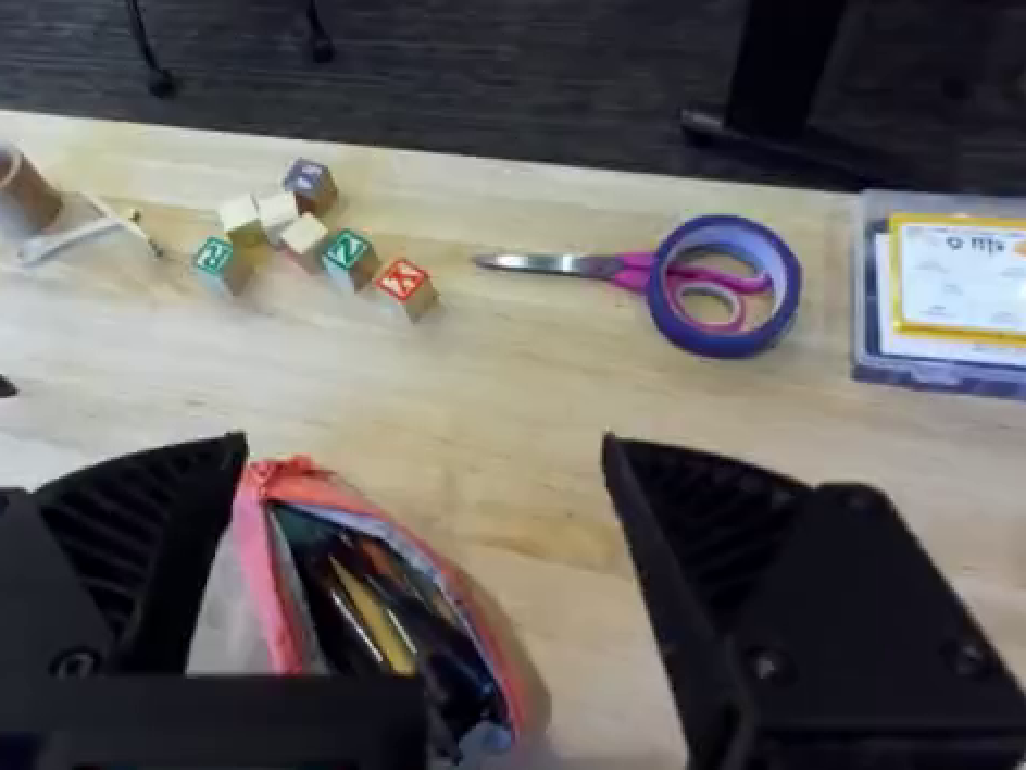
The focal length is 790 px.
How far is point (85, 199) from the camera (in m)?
0.714
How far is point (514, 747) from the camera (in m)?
0.424
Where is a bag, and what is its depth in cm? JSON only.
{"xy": [366, 601], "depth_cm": 47.0}
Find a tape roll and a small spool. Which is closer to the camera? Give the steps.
Tape roll: at (727, 236), depth ≈ 54.9 cm
Small spool: at (18, 199), depth ≈ 67.3 cm
Comparison: 54.9 < 67.3
Closer to the camera: tape roll
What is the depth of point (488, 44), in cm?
199.4
